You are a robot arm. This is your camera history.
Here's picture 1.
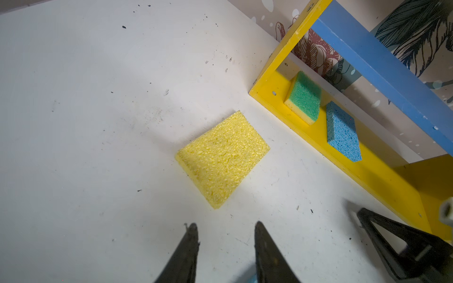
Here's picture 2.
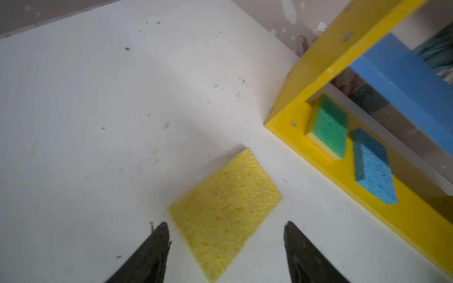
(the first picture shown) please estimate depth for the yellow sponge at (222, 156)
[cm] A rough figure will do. Its depth is about 20 cm.
